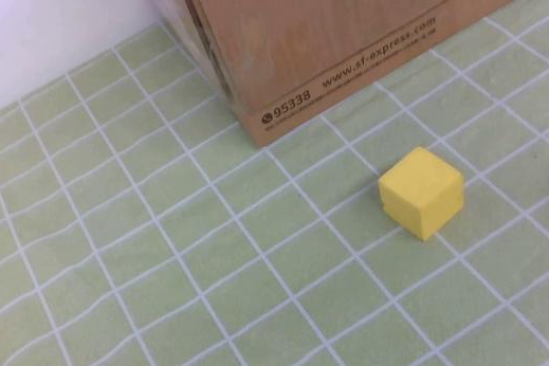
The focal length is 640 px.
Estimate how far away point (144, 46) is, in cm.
58.2
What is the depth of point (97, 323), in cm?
43.1
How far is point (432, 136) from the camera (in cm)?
44.6
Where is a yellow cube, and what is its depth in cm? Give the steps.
Pixel: (421, 191)
Edge pixels: (396, 163), (448, 221)
Size in pixels = √((448 - 396)² + (221 - 163)²) = 78 px
Physical size ≈ 4.9 cm
Distance = focal length · physical size / size in pixels = 640 · 4.9 / 78 = 40.2 cm
